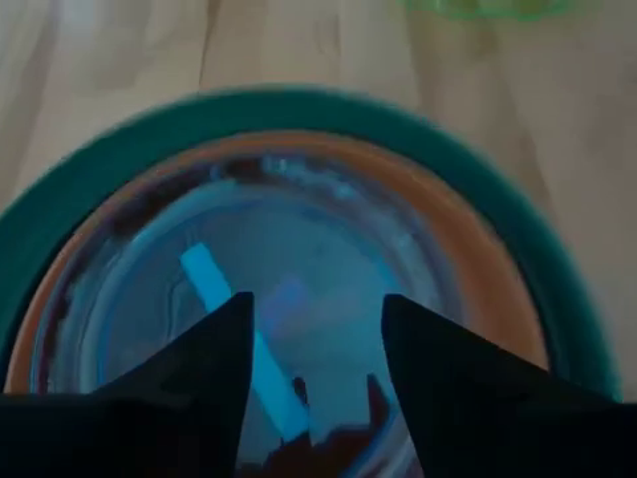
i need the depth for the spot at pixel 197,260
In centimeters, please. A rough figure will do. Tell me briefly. Looking through the camera, the spot at pixel 197,260 is about 18 cm away.
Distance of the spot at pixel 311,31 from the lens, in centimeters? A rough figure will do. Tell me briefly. The spot at pixel 311,31 is at a depth of 29 cm.
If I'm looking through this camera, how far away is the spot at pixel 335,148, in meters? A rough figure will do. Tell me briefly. In this image, the depth of the spot at pixel 335,148 is roughly 0.18 m.
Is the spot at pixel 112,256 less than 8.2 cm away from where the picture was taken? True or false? False.
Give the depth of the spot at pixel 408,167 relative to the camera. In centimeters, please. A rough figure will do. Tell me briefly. The distance between the lens and the spot at pixel 408,167 is 18 cm.
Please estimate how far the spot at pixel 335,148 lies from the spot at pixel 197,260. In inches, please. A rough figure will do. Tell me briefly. Straight-line distance, the spot at pixel 335,148 to the spot at pixel 197,260: 3 in.
